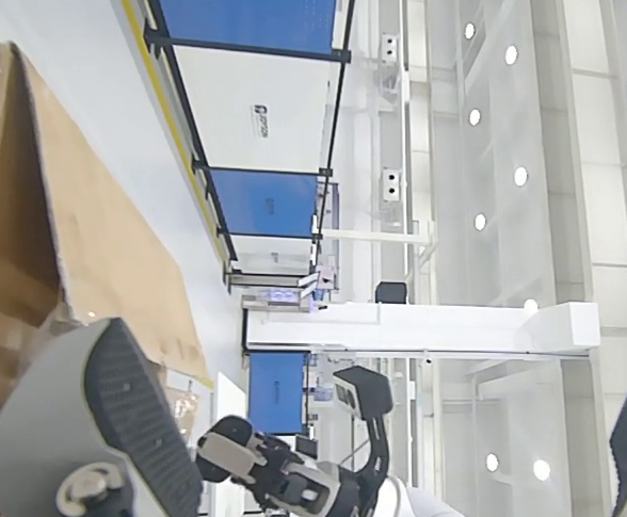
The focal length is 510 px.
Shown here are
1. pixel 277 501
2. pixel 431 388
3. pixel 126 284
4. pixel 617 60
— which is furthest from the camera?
pixel 431 388

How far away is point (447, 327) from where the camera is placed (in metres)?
5.607

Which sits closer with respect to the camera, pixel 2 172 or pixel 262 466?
pixel 2 172

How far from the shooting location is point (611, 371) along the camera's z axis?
179.17 inches

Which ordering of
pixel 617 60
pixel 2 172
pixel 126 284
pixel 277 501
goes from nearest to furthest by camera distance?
pixel 2 172
pixel 126 284
pixel 277 501
pixel 617 60

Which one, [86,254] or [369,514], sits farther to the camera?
[369,514]

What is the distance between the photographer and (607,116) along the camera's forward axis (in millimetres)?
5105

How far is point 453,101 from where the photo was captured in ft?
24.355

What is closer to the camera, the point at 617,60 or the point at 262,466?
the point at 262,466

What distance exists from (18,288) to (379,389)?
27.8 cm

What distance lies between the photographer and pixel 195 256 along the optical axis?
4.718 m

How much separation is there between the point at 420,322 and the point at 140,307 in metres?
5.619

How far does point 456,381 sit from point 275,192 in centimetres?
353.9

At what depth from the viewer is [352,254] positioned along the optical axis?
691.6 cm

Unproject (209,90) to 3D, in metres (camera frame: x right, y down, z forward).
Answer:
(-0.685, -1.122, 3.734)

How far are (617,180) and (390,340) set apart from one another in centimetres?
295.7

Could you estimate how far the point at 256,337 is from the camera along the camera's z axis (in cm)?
678.7

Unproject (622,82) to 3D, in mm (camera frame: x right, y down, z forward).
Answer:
(3193, -1864, 5147)

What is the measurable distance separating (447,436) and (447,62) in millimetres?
5237

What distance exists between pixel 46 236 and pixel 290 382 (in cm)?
694.0

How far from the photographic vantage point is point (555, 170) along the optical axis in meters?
5.540

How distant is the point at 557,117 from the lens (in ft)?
18.605

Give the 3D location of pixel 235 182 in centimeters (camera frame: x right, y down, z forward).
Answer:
(-67.1, -65.4, 475.3)
